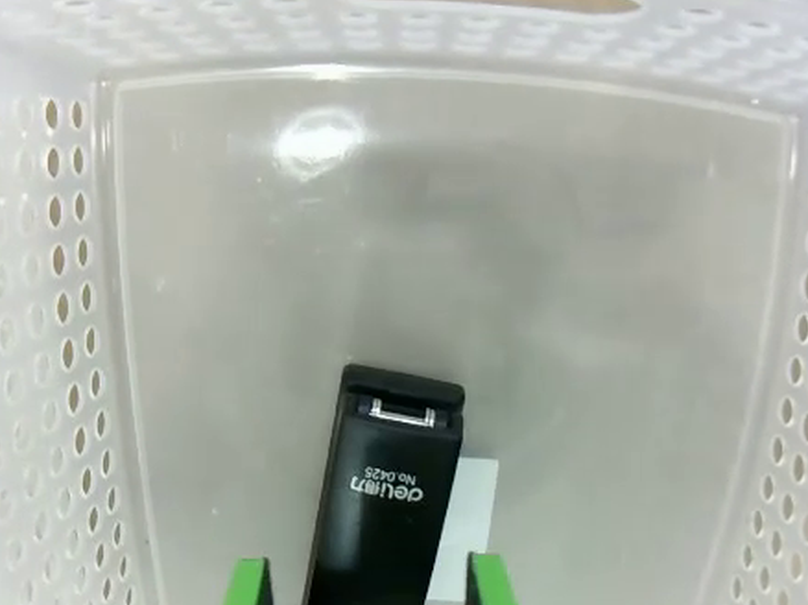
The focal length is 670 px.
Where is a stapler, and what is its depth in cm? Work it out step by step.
Position in the image: (368, 602)
Opposite edges: (309, 577), (425, 598)
Size in the image = sqrt((425 - 309)**2 + (598 - 577)**2) = 118 px
Real size ~ 2.8 cm
Depth = focal length * real size / size in the image = 670 * 2.8 / 118 = 15.9 cm
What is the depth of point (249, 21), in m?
0.120
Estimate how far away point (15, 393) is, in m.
0.138
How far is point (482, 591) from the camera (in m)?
0.131
